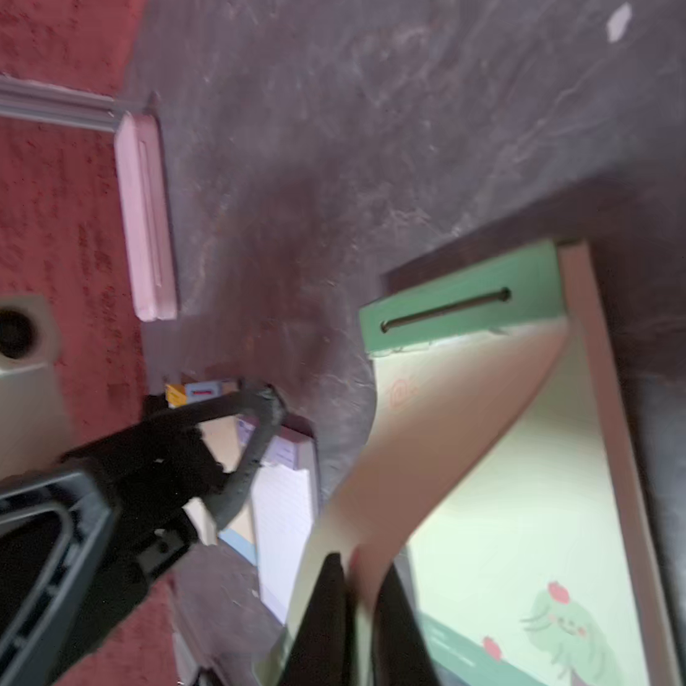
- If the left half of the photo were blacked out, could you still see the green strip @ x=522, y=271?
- yes
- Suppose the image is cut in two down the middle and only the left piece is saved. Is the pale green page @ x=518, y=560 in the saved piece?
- no
